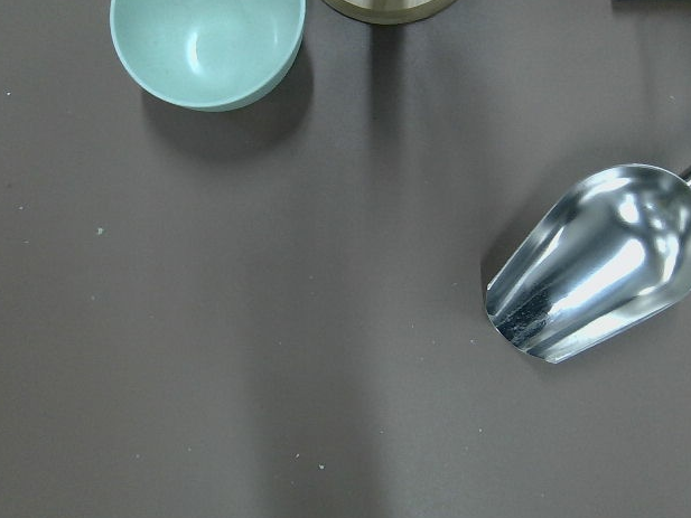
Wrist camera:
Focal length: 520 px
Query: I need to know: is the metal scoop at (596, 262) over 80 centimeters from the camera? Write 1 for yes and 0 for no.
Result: 0
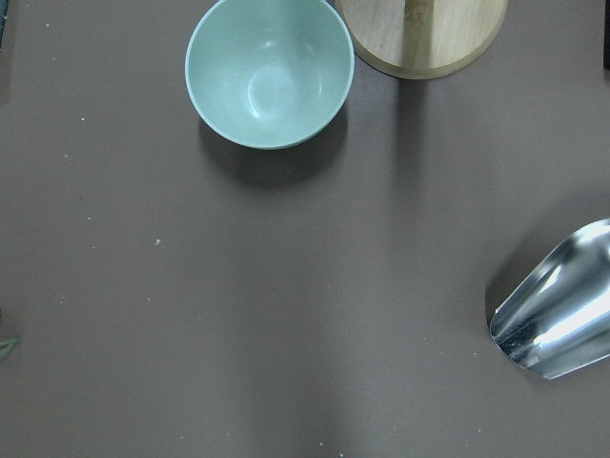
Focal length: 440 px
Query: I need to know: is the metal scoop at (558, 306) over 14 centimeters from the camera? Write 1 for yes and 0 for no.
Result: 1
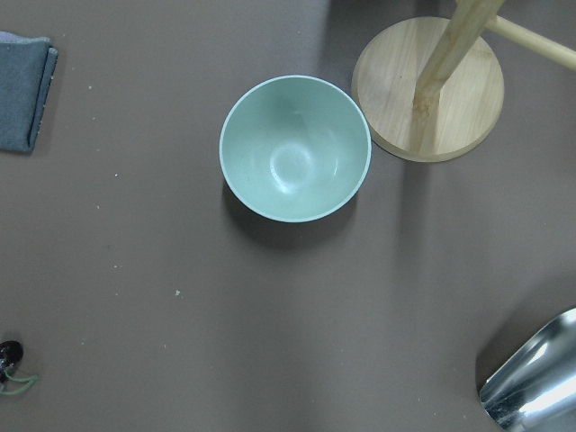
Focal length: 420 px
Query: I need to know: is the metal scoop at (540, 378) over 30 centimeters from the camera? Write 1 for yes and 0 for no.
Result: 1
